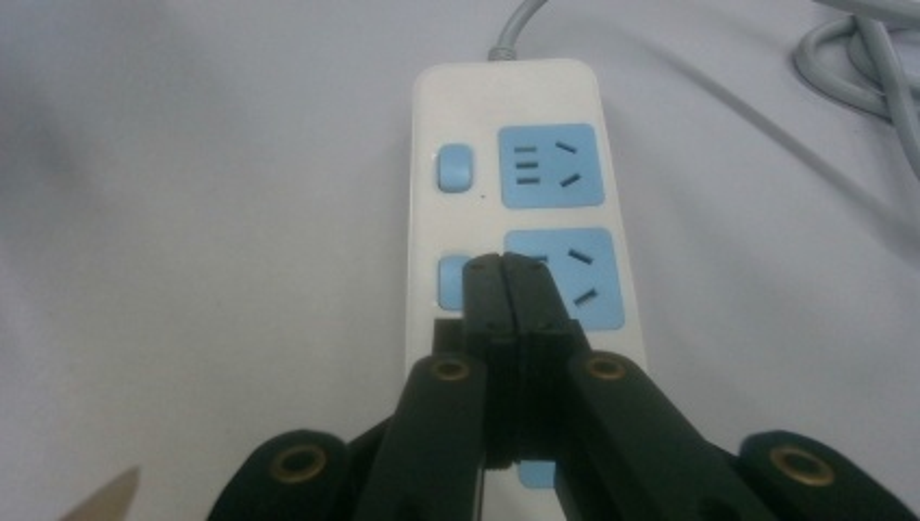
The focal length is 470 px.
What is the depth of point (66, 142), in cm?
21.3
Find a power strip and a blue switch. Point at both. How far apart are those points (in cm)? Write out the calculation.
Power strip: at (513, 163), depth ≈ 16.4 cm
Blue switch: at (454, 155), depth ≈ 16.5 cm
Difference across the image ≈ 2.1 cm
Depth difference = 16.5 − 16.4 = 0.1 cm
Distance = √(difference across the image² + depth difference²) = √(2.1² + 0.1²) = 2.1 cm
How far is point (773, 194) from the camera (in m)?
0.189
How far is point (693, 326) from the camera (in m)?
0.169
